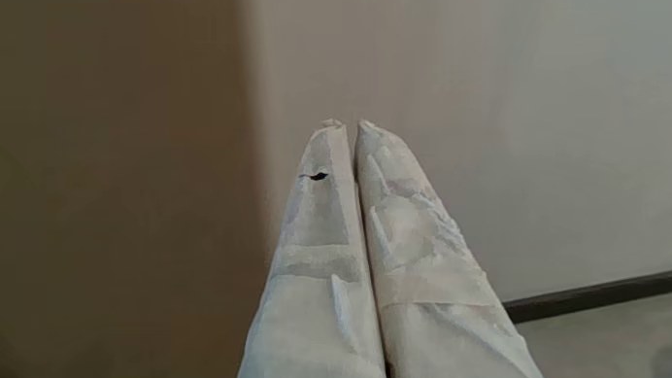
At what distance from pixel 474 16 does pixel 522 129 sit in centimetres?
15.3

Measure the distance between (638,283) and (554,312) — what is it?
0.122 meters

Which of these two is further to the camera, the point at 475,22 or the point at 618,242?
the point at 618,242

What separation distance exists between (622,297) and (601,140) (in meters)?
0.349

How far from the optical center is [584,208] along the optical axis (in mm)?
749

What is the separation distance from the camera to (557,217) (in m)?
0.755

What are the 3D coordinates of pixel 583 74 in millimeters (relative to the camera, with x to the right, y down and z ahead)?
(224, -105, 592)

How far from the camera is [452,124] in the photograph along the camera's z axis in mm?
612

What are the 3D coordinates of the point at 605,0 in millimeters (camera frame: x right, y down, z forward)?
(222, -156, 535)

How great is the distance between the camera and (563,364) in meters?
0.853

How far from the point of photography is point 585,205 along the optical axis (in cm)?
74.7

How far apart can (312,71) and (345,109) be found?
5.5 centimetres

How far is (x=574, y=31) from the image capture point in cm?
55.3

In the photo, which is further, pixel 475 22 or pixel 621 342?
pixel 621 342

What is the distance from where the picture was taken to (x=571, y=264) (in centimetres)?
83.9

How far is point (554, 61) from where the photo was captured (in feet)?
1.888

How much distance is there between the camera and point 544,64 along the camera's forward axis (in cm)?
57.6

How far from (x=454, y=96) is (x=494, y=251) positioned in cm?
27.0

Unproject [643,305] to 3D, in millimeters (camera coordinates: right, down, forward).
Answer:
(427, 162, 916)
